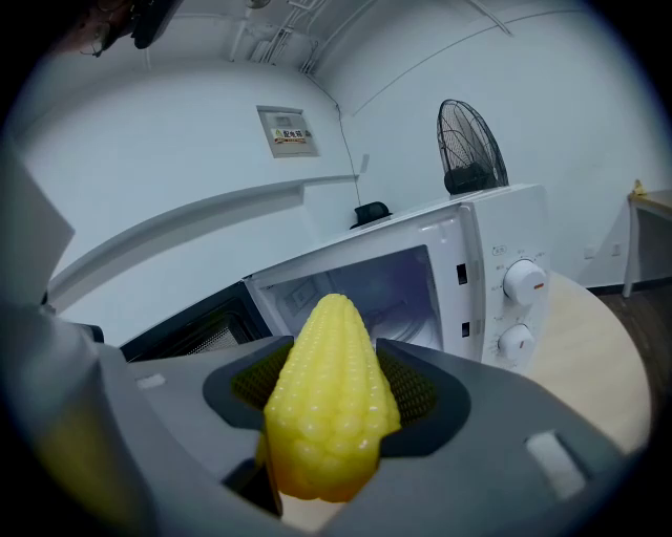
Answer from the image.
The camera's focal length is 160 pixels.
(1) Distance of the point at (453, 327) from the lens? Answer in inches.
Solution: 6.6 in
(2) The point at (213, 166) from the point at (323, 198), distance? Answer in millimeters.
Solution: 830 mm
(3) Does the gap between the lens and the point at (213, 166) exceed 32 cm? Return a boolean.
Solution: True
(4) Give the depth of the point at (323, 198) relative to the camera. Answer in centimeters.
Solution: 125.3 cm
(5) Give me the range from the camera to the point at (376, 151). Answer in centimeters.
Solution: 129.5 cm
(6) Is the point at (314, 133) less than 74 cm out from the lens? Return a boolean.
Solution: False
